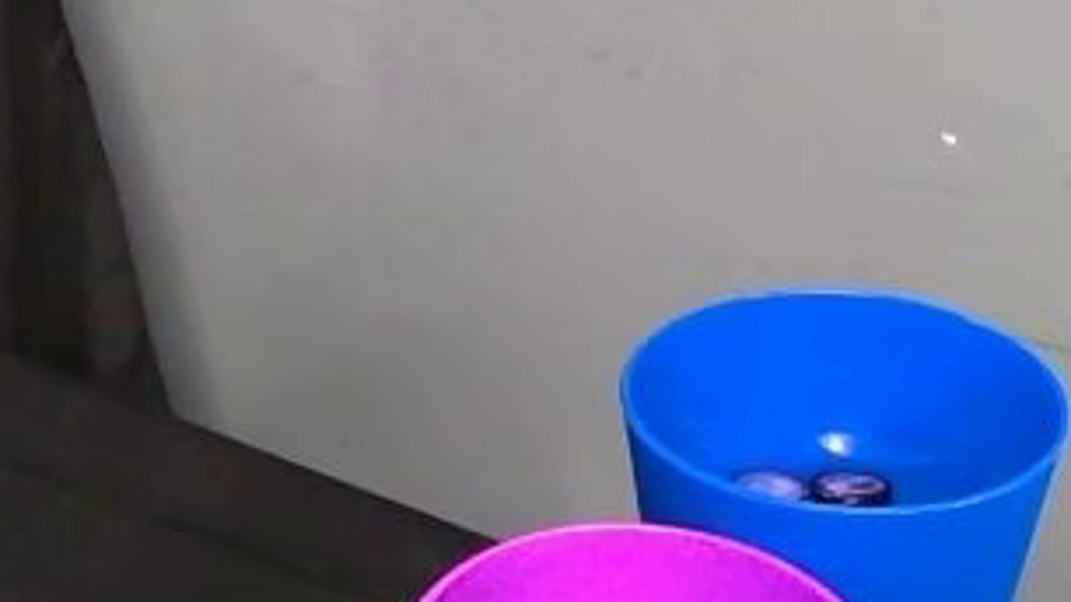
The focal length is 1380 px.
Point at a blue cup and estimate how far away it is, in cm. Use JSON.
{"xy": [764, 383], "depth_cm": 22.8}
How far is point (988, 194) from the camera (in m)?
0.590
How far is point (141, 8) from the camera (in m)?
0.872
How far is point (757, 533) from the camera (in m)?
0.165
